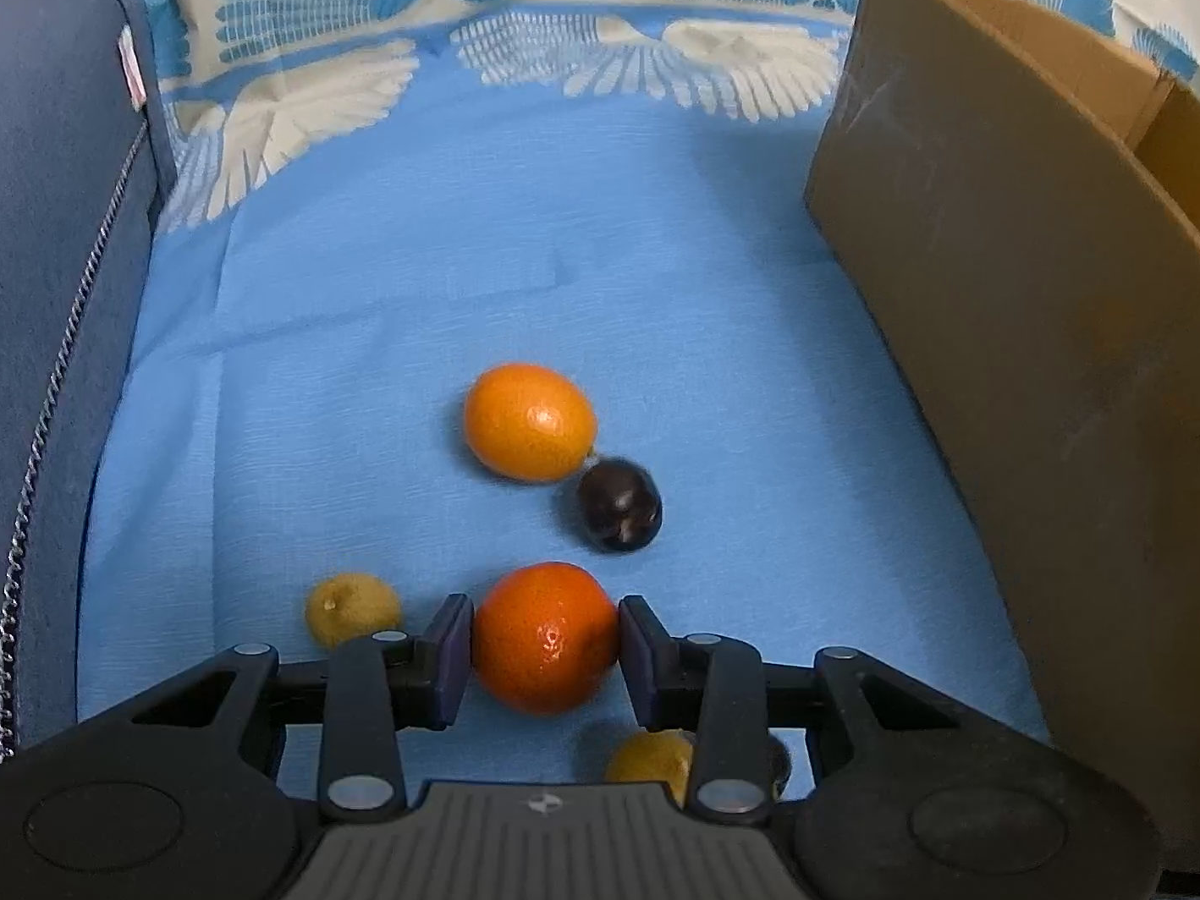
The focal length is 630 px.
Question: Would you say the dark fruit seen at 616,493 is wider than 5 cm? True or false?
Answer: False.

Question: In the photo, is the cardboard box seen at 1030,203 further right or further left than the small yellow fruit seen at 353,604?
Answer: Right.

Question: If the robot picked up the small yellow fruit seen at 353,604 and carried it over to the cardboard box seen at 1030,203, would it move up or down in the image?
Answer: Up.

